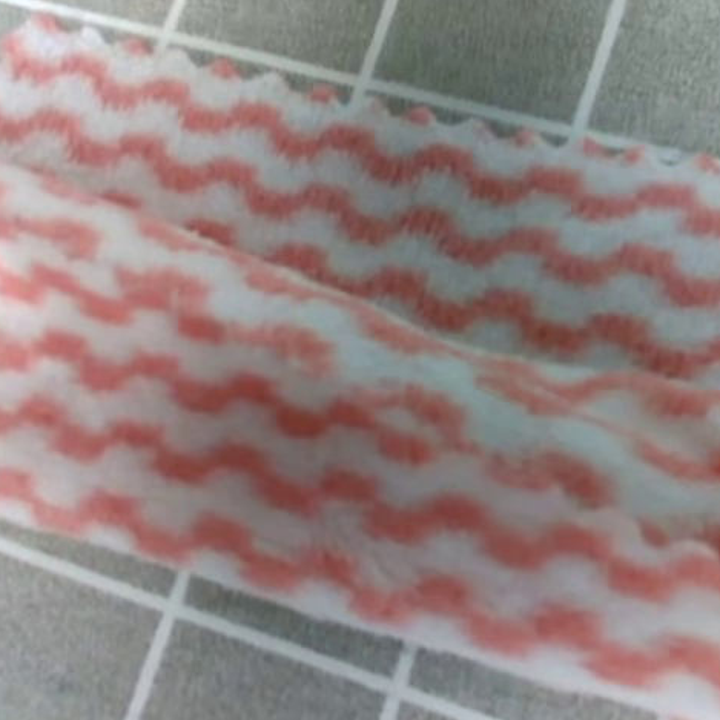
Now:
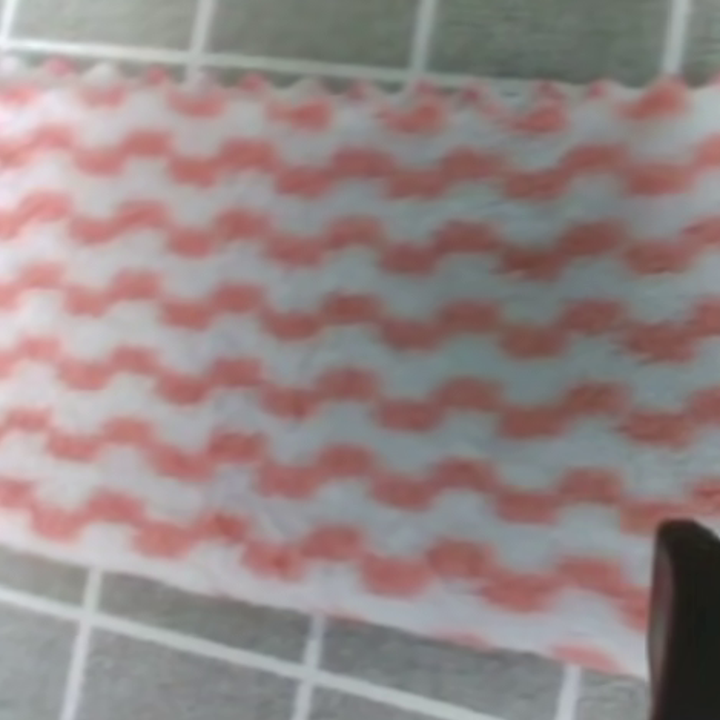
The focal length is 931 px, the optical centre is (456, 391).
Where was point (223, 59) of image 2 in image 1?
[392, 88]
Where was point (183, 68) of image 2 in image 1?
[350, 90]
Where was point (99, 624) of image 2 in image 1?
[183, 616]
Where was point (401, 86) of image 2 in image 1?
[564, 141]
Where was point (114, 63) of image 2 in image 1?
[281, 75]
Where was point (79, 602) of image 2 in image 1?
[165, 593]
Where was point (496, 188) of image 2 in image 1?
[646, 245]
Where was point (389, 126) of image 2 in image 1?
[547, 173]
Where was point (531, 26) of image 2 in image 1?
[696, 104]
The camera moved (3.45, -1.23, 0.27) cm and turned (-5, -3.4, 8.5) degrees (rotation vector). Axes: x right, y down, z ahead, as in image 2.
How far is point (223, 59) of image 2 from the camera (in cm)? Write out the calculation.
Match in image 1: (392, 88)
Lens distortion: small
Corrected for the turn = (392, 88) rotated by (5, 3.4, -8.5) degrees = (395, 6)
Parallax in x = 395 - 223 = 172 px
Pixels from centre = 395 - 456 = -61 px
Depth = (focal length × move right - pixels from centre × move ahead) / parallax = (931 × 3.45 - (-61) × 0.27) / 172 = (3211.95 - (-16.47)) / 172 = 3228.42 / 172 = 18.8 cm
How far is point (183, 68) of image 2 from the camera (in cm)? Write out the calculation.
Match in image 1: (350, 90)
Lens distortion: small
Corrected for the turn = (350, 90) rotated by (5, 3.4, -8.5) degrees = (353, 16)
Parallax in x = 353 - 183 = 170 px
Pixels from centre = 353 - 456 = -103 px
Depth = (focal length × move right - pixels from centre × move ahead) / parallax = (931 × 3.45 - (-103) × 0.27) / 170 = (3211.95 - (-27.81)) / 170 = 3239.76 / 170 = 19.1 cm
